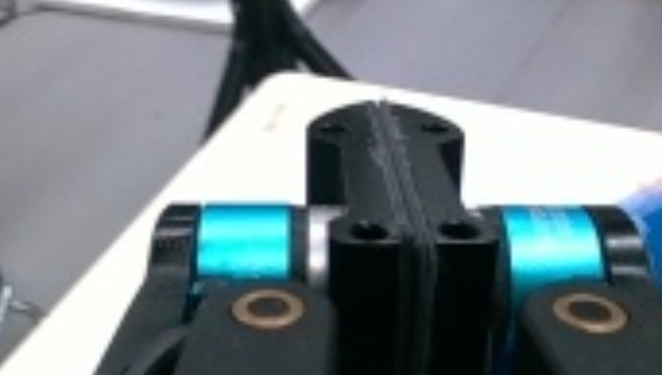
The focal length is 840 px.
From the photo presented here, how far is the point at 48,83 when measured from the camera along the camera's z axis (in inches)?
81.81

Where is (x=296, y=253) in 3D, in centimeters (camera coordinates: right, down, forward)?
(-0.4, 0.7, 8.6)

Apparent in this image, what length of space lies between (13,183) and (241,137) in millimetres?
1176

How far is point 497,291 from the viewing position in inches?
3.35

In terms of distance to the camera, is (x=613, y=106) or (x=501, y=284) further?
(x=613, y=106)

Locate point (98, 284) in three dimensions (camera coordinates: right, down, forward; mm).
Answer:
(-177, 73, 636)

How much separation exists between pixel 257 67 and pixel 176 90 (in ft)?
1.473

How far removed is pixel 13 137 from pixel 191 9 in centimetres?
60.4

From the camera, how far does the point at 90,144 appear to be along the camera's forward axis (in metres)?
1.851

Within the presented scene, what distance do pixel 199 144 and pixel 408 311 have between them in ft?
5.725

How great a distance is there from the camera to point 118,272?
64.3 cm

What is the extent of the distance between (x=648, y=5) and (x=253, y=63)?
101.3 cm

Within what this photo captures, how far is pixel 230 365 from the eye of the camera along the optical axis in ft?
0.211

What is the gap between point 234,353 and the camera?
6.6cm

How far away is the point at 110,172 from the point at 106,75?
0.408m

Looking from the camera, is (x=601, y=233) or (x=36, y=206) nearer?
(x=601, y=233)

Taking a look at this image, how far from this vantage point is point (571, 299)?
0.245 feet

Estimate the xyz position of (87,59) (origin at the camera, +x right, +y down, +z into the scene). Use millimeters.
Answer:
(-636, -333, 2146)

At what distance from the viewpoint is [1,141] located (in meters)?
1.901

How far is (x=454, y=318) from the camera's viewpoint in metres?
0.085
